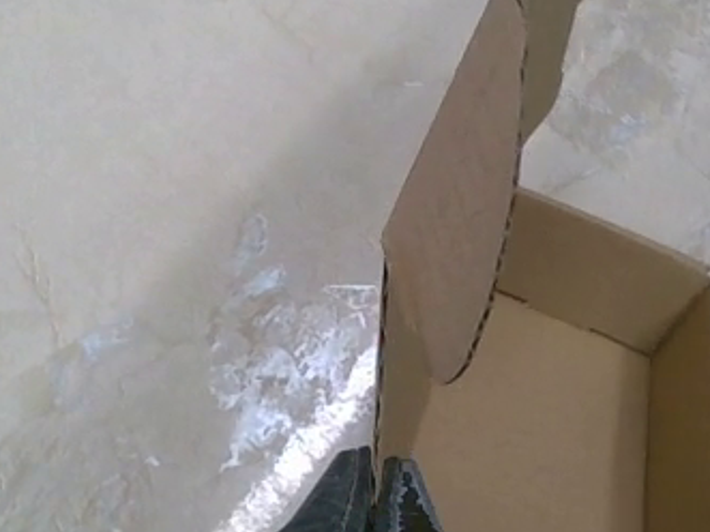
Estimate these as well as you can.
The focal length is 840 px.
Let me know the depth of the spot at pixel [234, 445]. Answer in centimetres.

34.7 cm

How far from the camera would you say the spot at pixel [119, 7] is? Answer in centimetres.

43.0 cm

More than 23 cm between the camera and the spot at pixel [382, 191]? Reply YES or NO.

YES

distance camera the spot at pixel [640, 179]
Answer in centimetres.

41.4 cm

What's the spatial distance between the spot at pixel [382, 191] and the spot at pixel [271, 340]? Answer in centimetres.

9.0 cm

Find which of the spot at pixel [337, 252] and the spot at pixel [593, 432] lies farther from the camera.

The spot at pixel [337, 252]

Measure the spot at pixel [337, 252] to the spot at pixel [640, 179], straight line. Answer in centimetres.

15.8 cm

